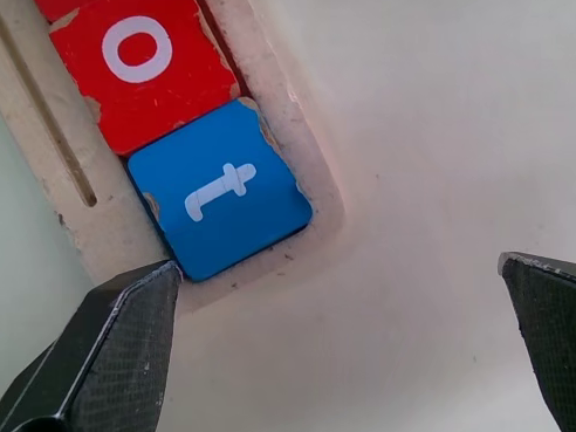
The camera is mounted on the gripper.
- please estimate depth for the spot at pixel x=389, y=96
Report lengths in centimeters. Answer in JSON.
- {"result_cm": 11.3}
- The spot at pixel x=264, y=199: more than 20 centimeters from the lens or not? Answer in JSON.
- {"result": false}
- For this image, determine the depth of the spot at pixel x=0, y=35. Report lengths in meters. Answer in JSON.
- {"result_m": 0.103}
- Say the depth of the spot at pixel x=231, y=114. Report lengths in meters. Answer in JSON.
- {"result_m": 0.105}
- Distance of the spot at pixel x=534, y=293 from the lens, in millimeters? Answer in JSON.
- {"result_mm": 88}
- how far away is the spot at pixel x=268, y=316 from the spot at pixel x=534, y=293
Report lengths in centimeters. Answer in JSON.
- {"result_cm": 5.7}
